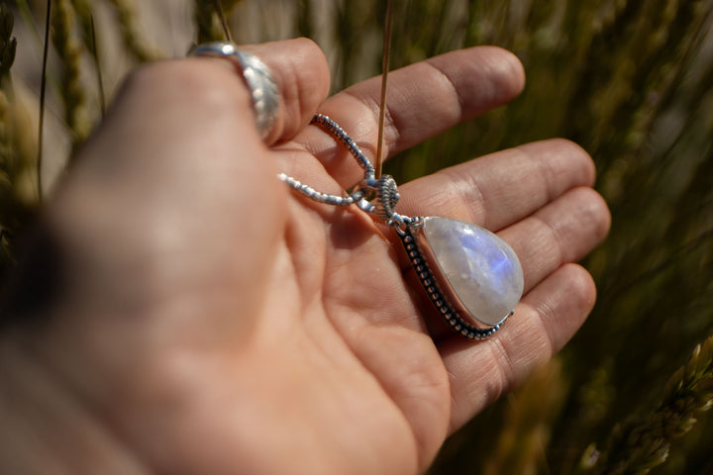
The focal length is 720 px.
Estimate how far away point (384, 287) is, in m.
0.160
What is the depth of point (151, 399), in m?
0.114
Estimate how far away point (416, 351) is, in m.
0.153
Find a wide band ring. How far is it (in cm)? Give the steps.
Pixel: (252, 80)
Endpoints: (218, 42), (276, 120)
Span in the image = sqrt((276 - 218)^2 + (120 - 42)^2) = 97 px
Physical span ≈ 1.9 cm
Depth = focal length * physical span / span in the image = 720 * 1.9 / 97 = 14.1 cm
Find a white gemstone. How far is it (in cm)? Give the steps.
Pixel: (476, 267)
Endpoints: (435, 217), (511, 310)
Span in the image = sqrt((511 - 435)^2 + (310 - 217)^2) = 120 px
Physical span ≈ 2.8 cm
Depth = focal length * physical span / span in the image = 720 * 2.8 / 120 = 16.8 cm
